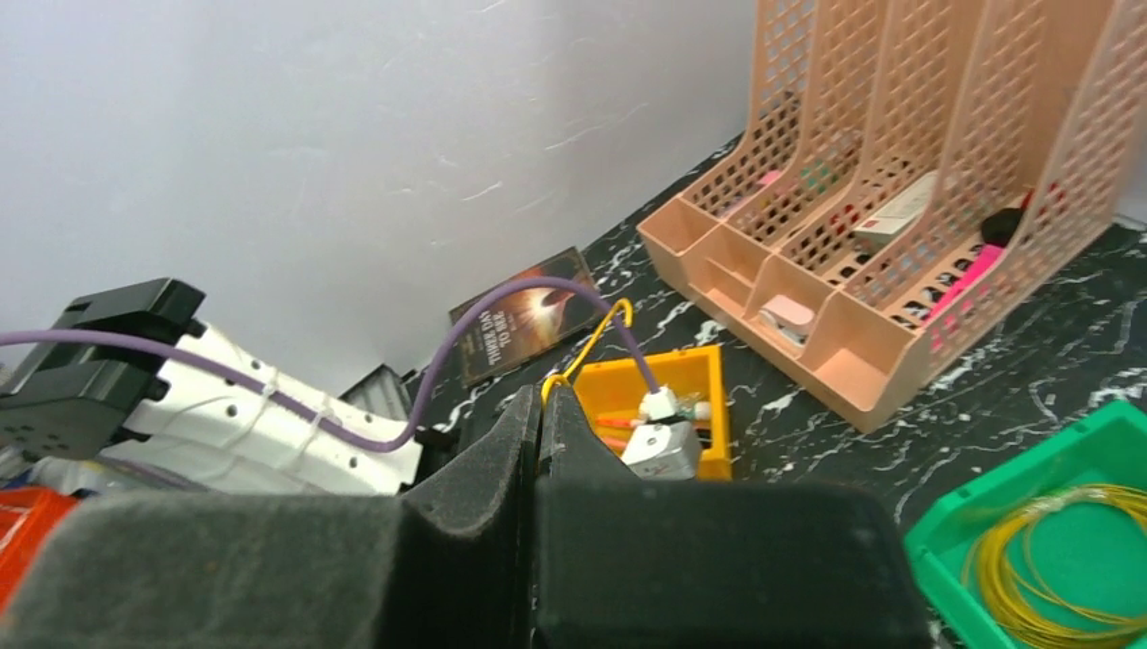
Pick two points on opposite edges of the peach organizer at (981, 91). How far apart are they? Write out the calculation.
True size ≈ 36.4 cm
Opposite edges: (751, 81), (1076, 254)
Size in pixels = √((1076 − 751)² + (254 − 81)²) = 368 px
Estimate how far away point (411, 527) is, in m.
0.038
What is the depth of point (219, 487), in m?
0.384
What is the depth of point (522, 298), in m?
0.819
